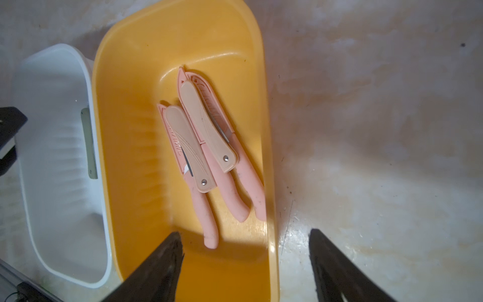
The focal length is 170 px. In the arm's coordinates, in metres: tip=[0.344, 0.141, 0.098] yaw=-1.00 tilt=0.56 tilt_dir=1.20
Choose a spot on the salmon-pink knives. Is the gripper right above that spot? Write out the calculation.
Salmon-pink knives: at (209, 135)
Going straight down, the gripper lands at: (271, 199)
Offset right in the picture ≈ -0.070 m
Offset up in the picture ≈ 0.063 m
Picture right, in the arm's axes = (cos(yaw), sin(yaw)) = (cos(-1.00), sin(-1.00)) = (0.540, -0.841)
Picture up, in the arm's axes = (-sin(yaw), cos(yaw)) = (0.841, 0.540)
Move = offset right × picture right + offset up × picture up = -0.070 × (0.540, -0.841) + 0.063 × (0.841, 0.540) = (0.015, 0.093) m
Goal = tip + move = (0.344, 0.141) + (0.015, 0.093) = (0.359, 0.234) m
Distance to move = √(0.015² + 0.093²) = 0.094 m
Lined up (within 0.02 m)? 0.094 ≥ 0.02, so no
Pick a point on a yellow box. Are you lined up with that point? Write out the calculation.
Yellow box: at (130, 130)
Going straight down, the gripper lands at: (271, 199)
Offset right in the picture ≈ -0.159 m
Offset up in the picture ≈ 0.067 m
Picture right, in the arm's axes = (cos(yaw), sin(yaw)) = (cos(-1.00), sin(-1.00)) = (0.540, -0.841)
Picture up, in the arm's axes = (-sin(yaw), cos(yaw)) = (0.841, 0.540)
Move = offset right × picture right + offset up × picture up = -0.159 × (0.540, -0.841) + 0.067 × (0.841, 0.540) = (-0.030, 0.170) m
Goal = tip + move = (0.344, 0.141) + (-0.030, 0.170) = (0.314, 0.311) m
Distance to move = √((-0.030)² + 0.170²) = 0.173 m
Lined up (within 0.02 m)? 0.173 ≥ 0.02, so no
